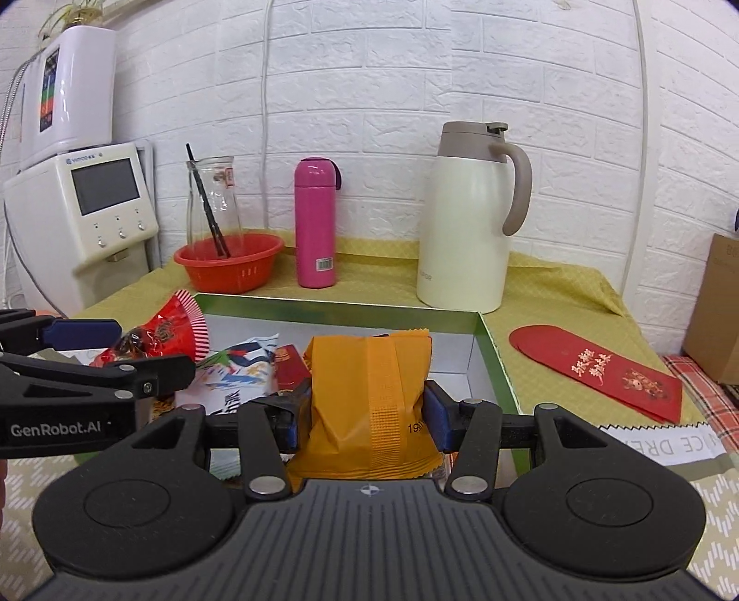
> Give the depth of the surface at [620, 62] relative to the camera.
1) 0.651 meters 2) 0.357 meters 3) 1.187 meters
2)
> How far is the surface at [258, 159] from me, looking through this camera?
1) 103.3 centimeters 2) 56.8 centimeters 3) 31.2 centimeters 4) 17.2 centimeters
2)
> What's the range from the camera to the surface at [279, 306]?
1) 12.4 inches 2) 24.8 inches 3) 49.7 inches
1)
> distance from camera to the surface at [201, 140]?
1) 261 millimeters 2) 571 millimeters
2)
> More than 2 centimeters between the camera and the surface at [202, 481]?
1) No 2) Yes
2)
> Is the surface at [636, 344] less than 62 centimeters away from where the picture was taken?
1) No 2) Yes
2)
